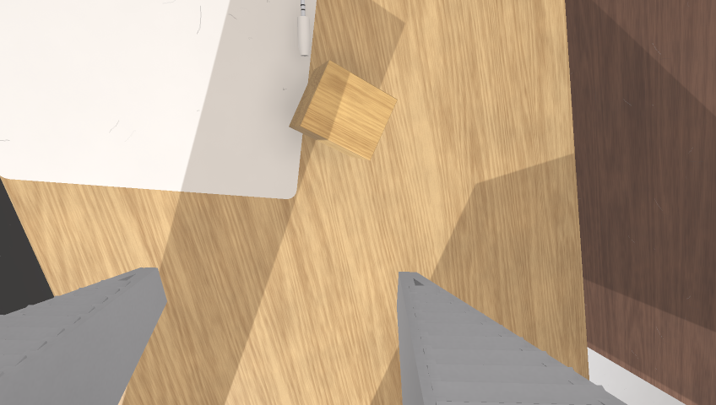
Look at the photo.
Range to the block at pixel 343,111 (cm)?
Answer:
29.3cm
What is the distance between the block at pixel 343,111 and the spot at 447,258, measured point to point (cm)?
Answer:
20.5cm
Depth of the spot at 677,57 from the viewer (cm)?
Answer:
53.0cm
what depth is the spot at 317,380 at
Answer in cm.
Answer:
38.4cm
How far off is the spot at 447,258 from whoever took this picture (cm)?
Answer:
41.1cm
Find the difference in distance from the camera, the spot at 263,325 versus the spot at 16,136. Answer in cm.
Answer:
8.6cm
